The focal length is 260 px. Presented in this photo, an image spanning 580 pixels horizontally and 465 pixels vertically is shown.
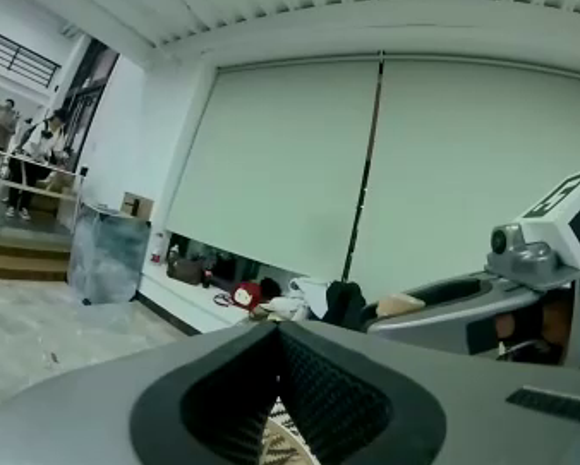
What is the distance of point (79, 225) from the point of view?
1932mm

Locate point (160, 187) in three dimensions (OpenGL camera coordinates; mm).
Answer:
(-1255, 412, -2301)

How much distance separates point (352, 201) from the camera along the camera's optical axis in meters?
1.803

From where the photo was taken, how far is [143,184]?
2413mm

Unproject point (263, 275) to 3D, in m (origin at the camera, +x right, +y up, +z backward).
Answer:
(-0.234, -0.385, -2.304)

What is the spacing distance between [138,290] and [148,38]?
2.971 m

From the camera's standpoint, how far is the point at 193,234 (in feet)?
7.544

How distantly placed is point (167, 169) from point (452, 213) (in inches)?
94.84

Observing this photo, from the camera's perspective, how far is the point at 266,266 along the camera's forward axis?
2.298m

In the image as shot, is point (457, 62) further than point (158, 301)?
No

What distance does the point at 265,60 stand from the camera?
7.138ft

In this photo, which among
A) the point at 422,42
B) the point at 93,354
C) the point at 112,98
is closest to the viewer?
the point at 93,354

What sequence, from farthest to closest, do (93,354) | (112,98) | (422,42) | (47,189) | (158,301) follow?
(112,98) > (47,189) > (158,301) > (422,42) > (93,354)

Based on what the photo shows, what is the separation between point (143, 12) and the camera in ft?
6.204

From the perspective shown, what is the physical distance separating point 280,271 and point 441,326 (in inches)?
83.88

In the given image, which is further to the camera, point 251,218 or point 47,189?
point 47,189

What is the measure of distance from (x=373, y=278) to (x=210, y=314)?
1.212 meters

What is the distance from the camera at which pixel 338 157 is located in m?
1.854

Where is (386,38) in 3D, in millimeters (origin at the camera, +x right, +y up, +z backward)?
(754, 1420, -1556)

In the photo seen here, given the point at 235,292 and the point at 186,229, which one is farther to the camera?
the point at 186,229

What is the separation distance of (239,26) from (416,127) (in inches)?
73.43

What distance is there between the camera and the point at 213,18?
1951mm

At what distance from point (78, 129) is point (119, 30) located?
3.012m
